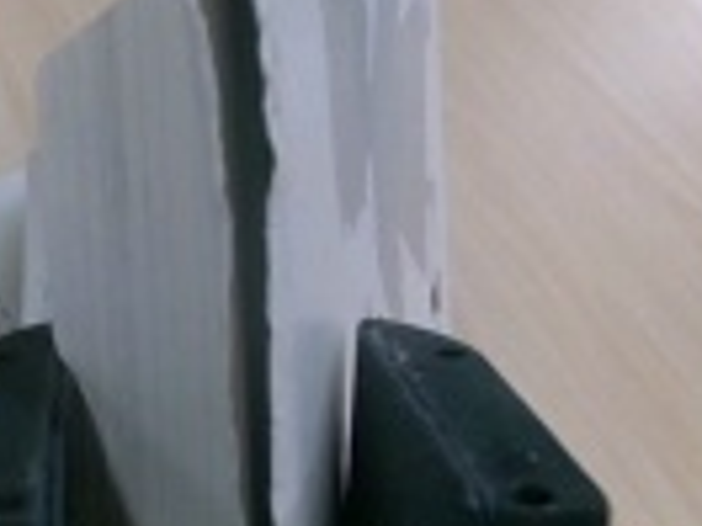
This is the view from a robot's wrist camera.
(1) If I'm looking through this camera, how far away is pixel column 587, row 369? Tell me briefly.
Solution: Pixel column 587, row 369 sits 391mm from the camera.
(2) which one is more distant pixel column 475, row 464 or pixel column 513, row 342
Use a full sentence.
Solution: Out of pixel column 475, row 464 and pixel column 513, row 342, the one further from the camera is pixel column 513, row 342.
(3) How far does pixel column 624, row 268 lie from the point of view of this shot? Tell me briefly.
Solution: Pixel column 624, row 268 lies at roughly 426mm from the camera.
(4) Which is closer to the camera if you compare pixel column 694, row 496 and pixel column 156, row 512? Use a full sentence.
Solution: Comparing how far pixel column 694, row 496 and pixel column 156, row 512 are from the camera, the nearer is pixel column 156, row 512.
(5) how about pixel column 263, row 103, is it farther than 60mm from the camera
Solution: yes
